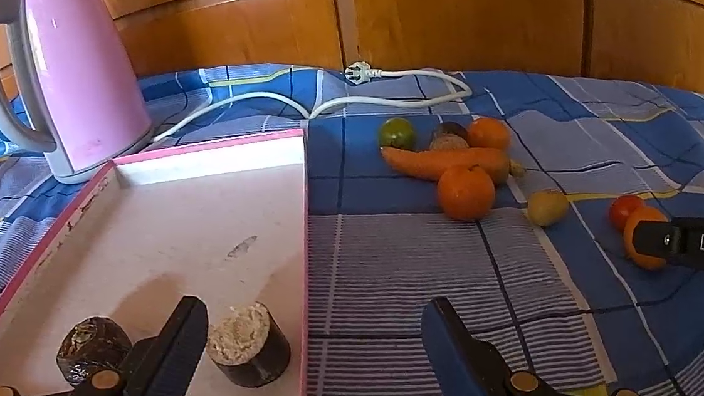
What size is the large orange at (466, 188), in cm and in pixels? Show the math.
True span ≈ 3.4 cm
Endpoints: (466, 167), (466, 220)
Span in the image = 220 - 167 = 53 px
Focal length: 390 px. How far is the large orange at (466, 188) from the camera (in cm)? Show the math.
Distance from the camera = focal length * true span / span in the image = 390 * 3.4 / 53 = 25.0 cm
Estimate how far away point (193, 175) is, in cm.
33.1
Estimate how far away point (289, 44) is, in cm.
51.7
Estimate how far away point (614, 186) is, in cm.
24.7
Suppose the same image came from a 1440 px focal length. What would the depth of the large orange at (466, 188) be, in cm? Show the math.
Distance from the camera = focal length * true span / span in the image = 1440 * 3.4 / 53 = 92.4 cm
